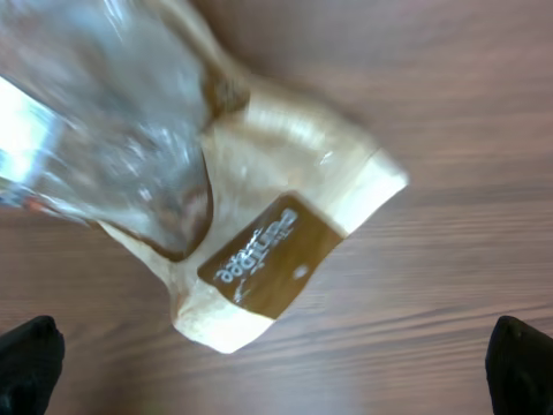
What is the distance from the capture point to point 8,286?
9.50 inches

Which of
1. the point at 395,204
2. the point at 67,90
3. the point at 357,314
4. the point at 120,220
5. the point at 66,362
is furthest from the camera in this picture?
the point at 66,362

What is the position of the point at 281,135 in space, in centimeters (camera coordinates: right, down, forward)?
(0.2, -3.4, 17.9)

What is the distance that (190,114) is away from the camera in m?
0.176

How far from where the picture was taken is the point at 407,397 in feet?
1.002

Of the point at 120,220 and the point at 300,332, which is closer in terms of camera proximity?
the point at 120,220

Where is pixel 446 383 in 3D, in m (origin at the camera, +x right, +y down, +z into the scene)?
(0.132, 0.137, 0.298)

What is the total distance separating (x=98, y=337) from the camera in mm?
266

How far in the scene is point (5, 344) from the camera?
71 mm

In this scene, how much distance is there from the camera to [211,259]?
0.198 metres

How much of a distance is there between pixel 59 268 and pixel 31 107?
0.120 metres

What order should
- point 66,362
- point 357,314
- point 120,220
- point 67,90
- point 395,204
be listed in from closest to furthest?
1. point 67,90
2. point 120,220
3. point 395,204
4. point 357,314
5. point 66,362

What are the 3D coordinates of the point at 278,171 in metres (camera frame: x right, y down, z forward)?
(0.001, -0.017, 0.181)

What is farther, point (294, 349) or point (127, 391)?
point (127, 391)

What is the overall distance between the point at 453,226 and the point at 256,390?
19.5 centimetres

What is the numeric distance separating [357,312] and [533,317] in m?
0.121

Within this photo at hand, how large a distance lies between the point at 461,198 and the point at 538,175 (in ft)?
0.135

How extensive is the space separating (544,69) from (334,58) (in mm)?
100

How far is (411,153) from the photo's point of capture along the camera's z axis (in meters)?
0.204

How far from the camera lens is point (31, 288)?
0.243 meters

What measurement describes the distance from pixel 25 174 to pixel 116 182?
0.042 m

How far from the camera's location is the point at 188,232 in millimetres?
199

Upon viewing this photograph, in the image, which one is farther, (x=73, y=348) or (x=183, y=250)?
(x=73, y=348)
